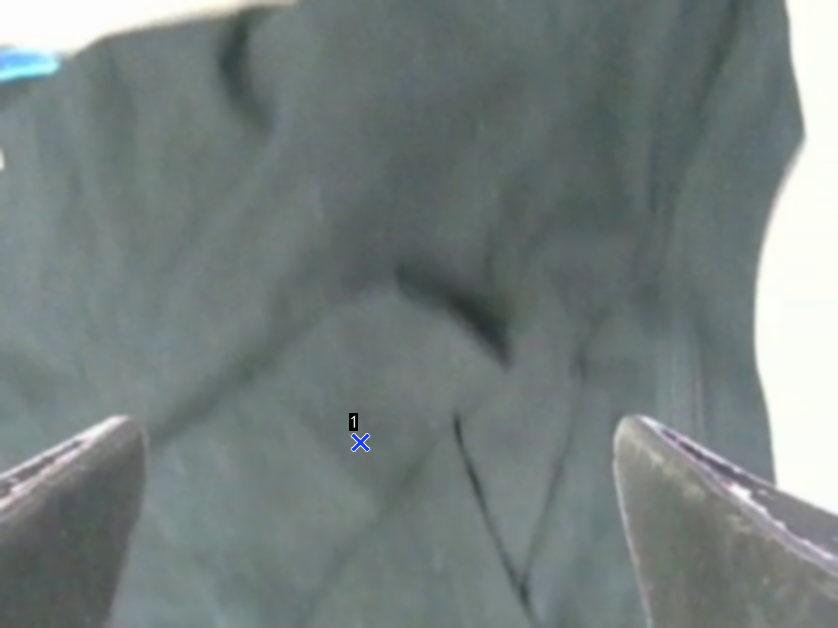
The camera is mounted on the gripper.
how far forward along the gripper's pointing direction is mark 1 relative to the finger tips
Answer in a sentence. For the fingertips to be even with mark 1, the arm must advance 2.0 inches.
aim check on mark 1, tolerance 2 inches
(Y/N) N.
